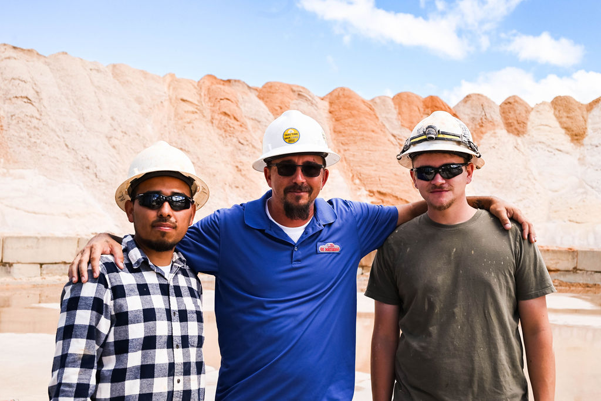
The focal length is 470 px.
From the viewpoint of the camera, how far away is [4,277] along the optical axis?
1170 cm

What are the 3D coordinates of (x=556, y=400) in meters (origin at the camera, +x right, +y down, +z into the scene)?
(2.59, 2.03, 4.80)

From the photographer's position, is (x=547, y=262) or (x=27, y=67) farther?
(x=27, y=67)

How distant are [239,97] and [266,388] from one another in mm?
26584

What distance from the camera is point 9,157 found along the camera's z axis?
18656 millimetres

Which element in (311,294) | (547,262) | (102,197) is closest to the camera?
(311,294)

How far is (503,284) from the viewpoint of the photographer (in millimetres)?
2332

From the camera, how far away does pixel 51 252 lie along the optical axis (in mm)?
12250

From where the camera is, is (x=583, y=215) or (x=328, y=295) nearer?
(x=328, y=295)

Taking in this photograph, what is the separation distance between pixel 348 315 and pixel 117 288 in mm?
1206

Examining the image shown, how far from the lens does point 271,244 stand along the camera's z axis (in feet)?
8.50

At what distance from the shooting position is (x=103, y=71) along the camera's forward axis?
78.7 ft

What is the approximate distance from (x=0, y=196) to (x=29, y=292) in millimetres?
7005

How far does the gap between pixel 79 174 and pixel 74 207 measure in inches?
108

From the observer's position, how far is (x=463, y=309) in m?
2.33

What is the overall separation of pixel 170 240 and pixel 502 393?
5.74 feet

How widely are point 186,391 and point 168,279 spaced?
50cm

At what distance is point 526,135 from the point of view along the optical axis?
3200 cm

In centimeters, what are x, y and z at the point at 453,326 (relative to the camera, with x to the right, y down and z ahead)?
(75, 62, 232)

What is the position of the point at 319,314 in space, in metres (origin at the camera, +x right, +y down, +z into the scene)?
(0.10, 0.59, 2.45)

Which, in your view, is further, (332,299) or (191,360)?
(332,299)

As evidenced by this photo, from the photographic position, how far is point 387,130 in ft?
102

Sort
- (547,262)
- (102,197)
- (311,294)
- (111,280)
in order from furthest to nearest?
1. (102,197)
2. (547,262)
3. (311,294)
4. (111,280)
